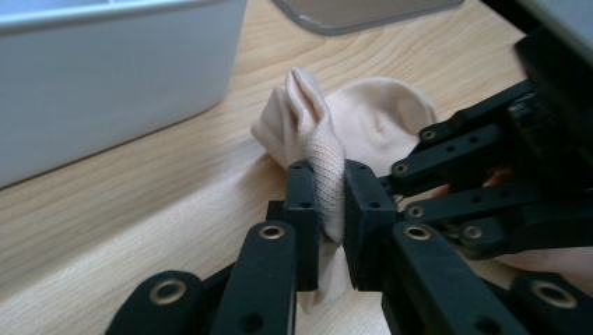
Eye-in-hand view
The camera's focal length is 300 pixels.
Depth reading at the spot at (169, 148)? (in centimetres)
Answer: 16.4 centimetres
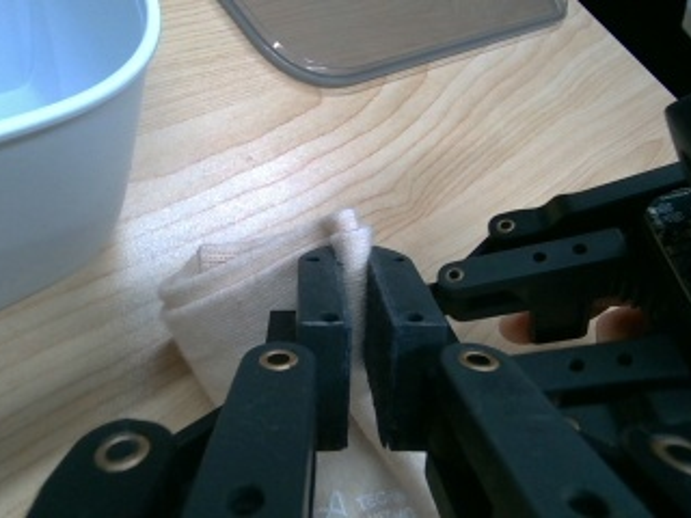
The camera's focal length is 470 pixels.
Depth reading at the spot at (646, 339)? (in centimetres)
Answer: 11.1 centimetres
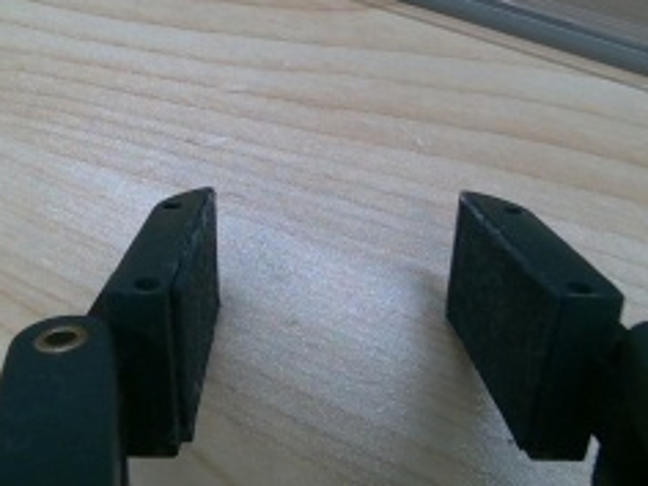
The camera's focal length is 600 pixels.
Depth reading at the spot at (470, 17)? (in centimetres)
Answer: 14.6 centimetres
